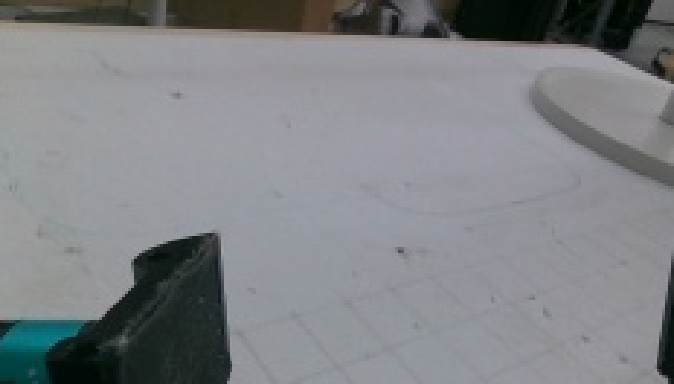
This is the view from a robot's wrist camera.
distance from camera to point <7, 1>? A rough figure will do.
Approx. 87 inches.
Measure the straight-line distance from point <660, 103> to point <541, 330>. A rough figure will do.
Approx. 14 inches.
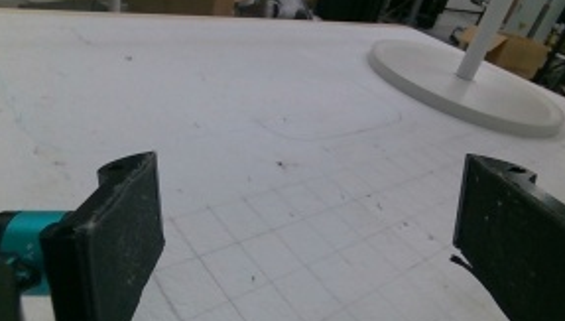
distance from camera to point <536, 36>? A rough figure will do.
Approx. 124 inches.
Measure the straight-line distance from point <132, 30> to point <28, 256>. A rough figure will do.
Approx. 14 inches.
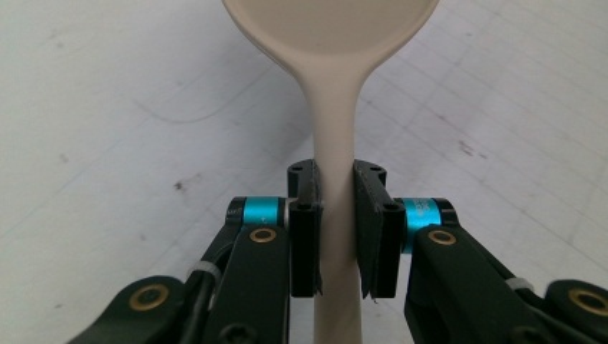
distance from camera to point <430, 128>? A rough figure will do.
Approx. 7 inches.
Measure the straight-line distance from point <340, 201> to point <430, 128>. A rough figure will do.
Approx. 4 inches.
